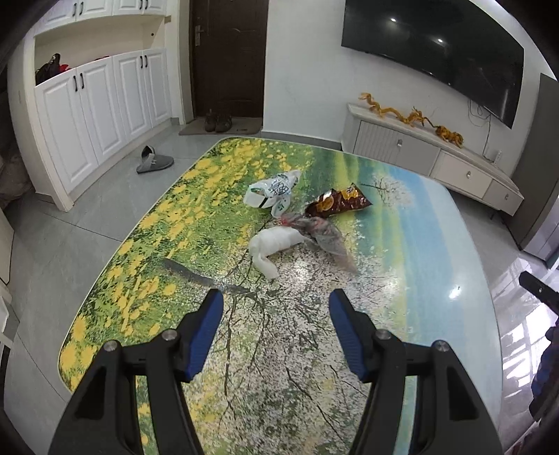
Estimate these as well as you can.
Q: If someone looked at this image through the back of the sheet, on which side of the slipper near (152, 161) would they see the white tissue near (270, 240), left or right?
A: Left.
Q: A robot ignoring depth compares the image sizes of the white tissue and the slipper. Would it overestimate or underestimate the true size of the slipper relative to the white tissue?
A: Underestimate.
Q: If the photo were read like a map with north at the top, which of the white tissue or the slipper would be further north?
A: The slipper.
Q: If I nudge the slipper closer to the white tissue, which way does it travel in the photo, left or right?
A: Right.
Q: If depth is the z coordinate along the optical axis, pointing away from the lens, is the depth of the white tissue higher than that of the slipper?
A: No.
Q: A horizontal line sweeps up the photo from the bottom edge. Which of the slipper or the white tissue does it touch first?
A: The white tissue.
